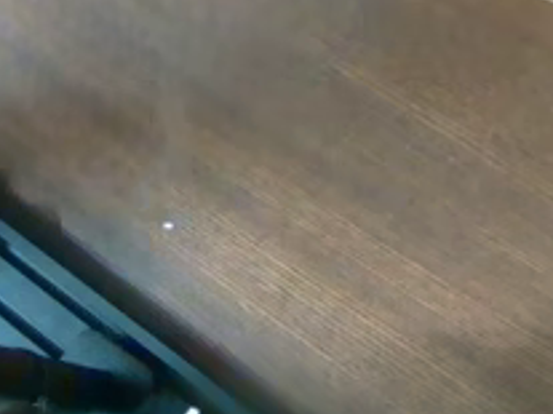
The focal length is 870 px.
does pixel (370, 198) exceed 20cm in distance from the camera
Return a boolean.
True
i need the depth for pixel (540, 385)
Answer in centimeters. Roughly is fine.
37cm.
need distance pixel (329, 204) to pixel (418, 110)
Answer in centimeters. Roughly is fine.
6cm.
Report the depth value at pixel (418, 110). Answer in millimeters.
426mm.
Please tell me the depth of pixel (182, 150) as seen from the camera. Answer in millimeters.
462mm.
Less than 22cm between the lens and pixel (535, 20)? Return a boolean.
False
